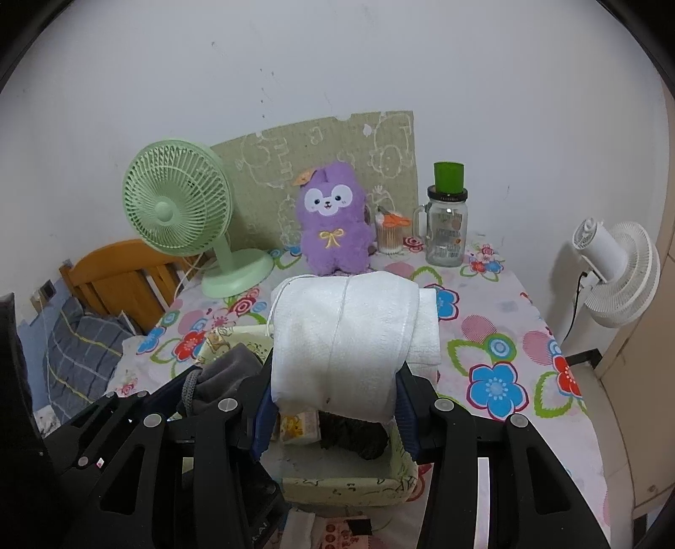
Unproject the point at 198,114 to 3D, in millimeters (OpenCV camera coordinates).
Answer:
(-312, -398, 429)

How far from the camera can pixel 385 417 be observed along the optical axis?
94mm

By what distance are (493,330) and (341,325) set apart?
0.306 meters

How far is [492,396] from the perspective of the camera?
23.8 centimetres

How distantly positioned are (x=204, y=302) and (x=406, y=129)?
54.1cm

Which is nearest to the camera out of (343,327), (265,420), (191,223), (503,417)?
(265,420)

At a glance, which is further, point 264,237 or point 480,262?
point 264,237

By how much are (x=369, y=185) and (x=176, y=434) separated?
1.783 ft

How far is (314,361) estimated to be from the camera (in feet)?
0.322

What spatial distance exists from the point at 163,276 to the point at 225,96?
1.798 feet

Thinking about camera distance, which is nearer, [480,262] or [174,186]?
[174,186]

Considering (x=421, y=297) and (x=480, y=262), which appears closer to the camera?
(x=421, y=297)

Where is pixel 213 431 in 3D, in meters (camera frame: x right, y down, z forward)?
(-0.036, 0.041, 0.062)

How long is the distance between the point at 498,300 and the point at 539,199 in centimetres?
36.0

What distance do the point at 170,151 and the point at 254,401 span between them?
0.389 meters

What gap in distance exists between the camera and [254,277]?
50.6 centimetres

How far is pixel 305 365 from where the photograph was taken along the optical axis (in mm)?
97

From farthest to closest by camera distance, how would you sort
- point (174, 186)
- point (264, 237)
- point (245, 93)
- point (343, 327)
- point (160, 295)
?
1. point (160, 295)
2. point (264, 237)
3. point (245, 93)
4. point (174, 186)
5. point (343, 327)

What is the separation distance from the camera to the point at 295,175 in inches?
20.43

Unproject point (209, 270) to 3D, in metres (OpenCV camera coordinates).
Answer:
(-0.288, -0.043, 0.547)

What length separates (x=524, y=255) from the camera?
562 millimetres

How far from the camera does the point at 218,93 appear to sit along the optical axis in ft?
1.317

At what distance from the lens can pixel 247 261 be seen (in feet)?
1.780
